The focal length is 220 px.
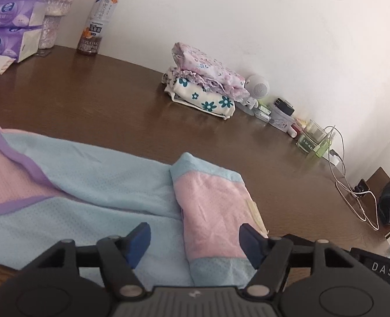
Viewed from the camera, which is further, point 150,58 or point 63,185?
point 150,58

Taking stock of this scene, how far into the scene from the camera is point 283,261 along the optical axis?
0.074 metres

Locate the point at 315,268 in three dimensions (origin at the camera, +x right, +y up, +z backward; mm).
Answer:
(46, -41, -64)

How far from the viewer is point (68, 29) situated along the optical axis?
1.472ft

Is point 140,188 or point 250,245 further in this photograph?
point 140,188

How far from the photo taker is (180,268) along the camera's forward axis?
0.159 m

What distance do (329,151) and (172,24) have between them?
84.6 centimetres

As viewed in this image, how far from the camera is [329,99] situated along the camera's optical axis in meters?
0.819

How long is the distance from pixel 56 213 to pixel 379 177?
1.588 m

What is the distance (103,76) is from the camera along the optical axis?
41.0 cm

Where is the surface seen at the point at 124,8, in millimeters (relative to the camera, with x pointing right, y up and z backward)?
(-194, 423, -474)

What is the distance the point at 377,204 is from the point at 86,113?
1459mm

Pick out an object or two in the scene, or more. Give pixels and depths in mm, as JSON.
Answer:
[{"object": "table", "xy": [114, 106], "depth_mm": 330}, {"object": "bottle", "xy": [98, 19], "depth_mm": 424}, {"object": "garment", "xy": [85, 187], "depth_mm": 177}]

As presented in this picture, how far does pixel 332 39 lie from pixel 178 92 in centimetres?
69.8

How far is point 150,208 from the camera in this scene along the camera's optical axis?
0.196 metres

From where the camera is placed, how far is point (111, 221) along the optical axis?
16.2 centimetres

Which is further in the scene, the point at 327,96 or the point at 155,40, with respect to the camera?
the point at 327,96

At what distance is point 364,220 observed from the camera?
1.767 feet
